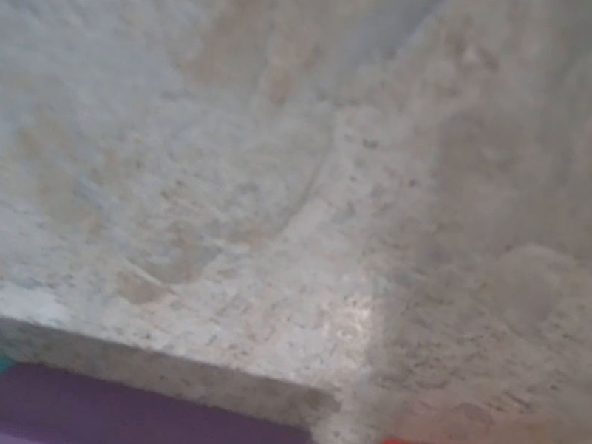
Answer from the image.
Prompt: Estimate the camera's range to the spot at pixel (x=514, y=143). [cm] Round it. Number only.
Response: 6

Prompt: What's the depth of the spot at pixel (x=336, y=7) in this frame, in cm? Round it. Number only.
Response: 6

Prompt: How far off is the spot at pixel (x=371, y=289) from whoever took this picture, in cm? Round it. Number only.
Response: 7

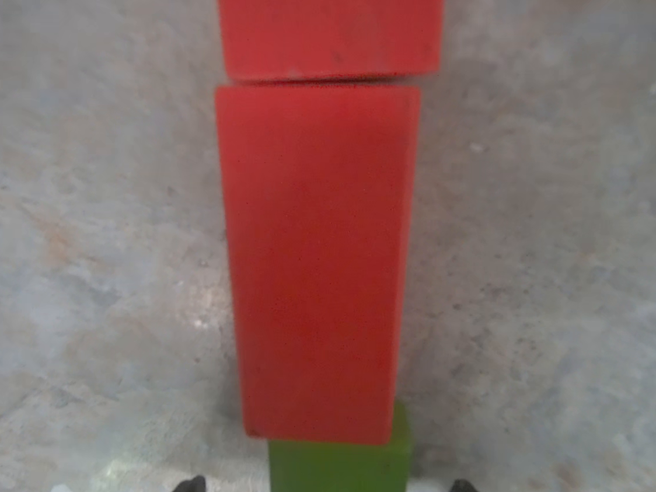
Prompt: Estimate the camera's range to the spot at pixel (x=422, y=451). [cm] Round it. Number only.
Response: 9

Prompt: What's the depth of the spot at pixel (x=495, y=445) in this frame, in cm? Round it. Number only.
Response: 9

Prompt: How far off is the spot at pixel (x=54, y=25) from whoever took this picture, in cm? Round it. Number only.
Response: 7

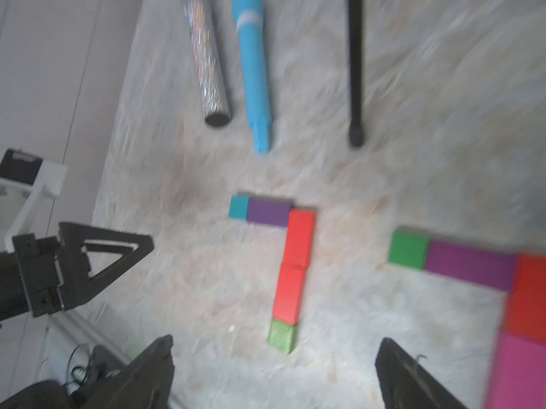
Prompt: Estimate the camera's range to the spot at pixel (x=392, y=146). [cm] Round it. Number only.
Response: 25

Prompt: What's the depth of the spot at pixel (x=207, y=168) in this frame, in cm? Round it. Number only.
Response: 37

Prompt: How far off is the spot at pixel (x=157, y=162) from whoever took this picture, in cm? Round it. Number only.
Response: 43

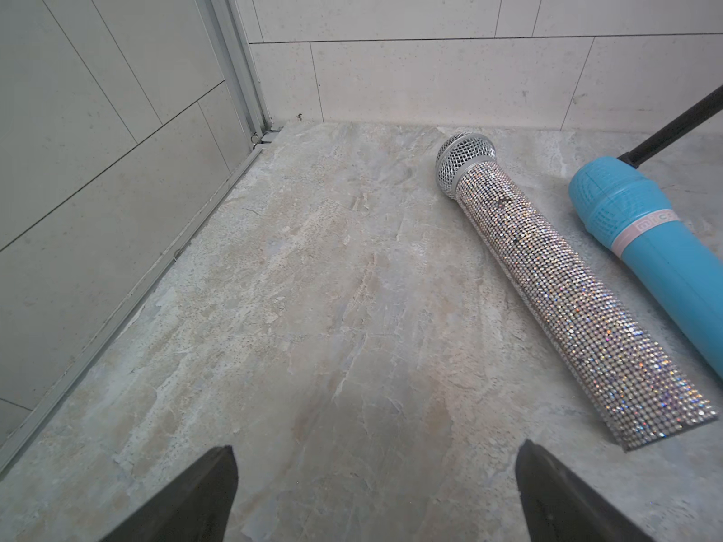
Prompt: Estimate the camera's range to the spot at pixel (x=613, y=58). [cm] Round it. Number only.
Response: 33

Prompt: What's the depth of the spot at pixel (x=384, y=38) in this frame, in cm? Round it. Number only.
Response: 38

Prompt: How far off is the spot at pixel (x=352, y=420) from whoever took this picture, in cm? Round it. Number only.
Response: 16

